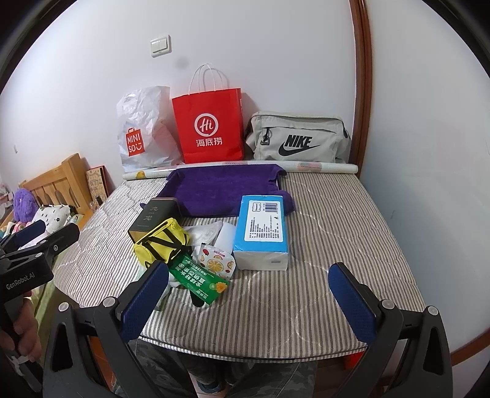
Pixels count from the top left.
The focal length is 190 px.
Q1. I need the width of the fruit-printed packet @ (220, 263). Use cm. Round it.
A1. Around 6 cm.

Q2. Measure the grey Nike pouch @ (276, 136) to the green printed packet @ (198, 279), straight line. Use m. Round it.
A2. Around 0.51 m.

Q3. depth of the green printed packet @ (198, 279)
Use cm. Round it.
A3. Around 29 cm.

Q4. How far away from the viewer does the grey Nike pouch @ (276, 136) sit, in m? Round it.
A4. Around 0.60 m.

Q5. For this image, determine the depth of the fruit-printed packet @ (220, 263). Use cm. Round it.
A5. Around 29 cm.

